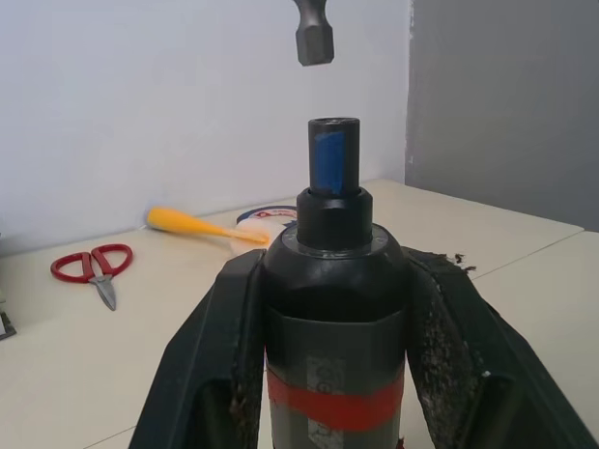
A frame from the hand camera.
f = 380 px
Please report the distance between the lens and the screwdriver at (333, 312).
Answer: roughly 75 mm
Check if the spot at (180, 339) is closer to camera than the spot at (105, 266).
Answer: yes
What's the camera depth reading for the spot at (299, 250)?
Answer: roughly 81 mm
With the spot at (499, 340) as zero, what's the depth of the spot at (404, 254)?
Answer: roughly 24 mm
